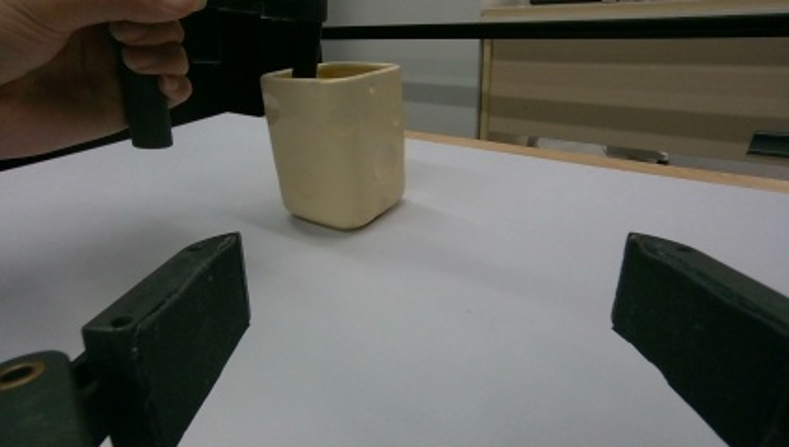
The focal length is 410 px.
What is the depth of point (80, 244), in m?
0.308
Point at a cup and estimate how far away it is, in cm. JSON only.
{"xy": [332, 112], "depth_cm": 25.5}
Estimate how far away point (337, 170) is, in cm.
27.4
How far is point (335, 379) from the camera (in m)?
0.184
